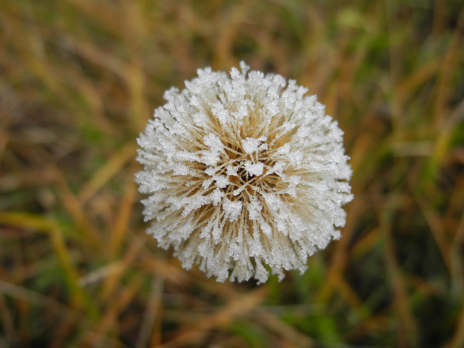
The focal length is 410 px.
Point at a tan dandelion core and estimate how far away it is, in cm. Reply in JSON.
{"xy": [244, 175], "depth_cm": 7.3}
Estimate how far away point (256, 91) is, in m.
0.074
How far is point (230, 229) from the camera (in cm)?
6.9
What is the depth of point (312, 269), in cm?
10.8
